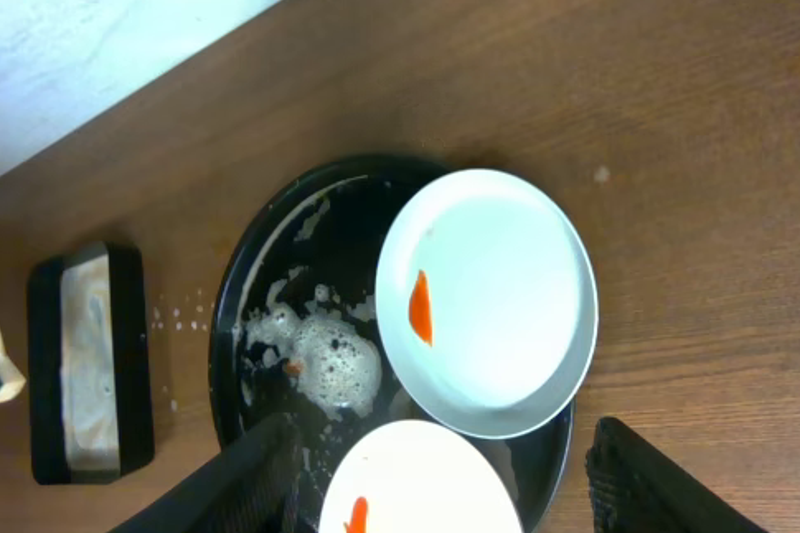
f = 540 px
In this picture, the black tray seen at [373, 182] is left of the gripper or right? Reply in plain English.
Left.
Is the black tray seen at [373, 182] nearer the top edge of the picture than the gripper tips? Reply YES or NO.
YES.
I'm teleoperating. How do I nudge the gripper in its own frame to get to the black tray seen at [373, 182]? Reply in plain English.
Go 0.060 m to the left, 0.071 m down and 0.370 m forward.
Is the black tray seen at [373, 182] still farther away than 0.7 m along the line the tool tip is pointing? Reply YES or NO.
NO
